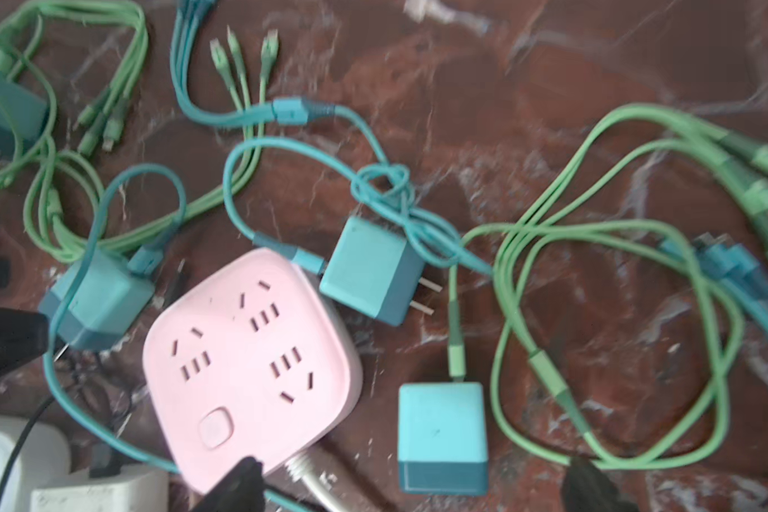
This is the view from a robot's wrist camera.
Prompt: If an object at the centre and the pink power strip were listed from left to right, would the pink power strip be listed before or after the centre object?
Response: before

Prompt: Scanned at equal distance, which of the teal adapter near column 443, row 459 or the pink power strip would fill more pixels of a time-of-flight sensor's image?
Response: the pink power strip

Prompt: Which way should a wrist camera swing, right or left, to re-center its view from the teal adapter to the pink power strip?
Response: left

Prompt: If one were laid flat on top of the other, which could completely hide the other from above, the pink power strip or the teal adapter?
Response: the pink power strip

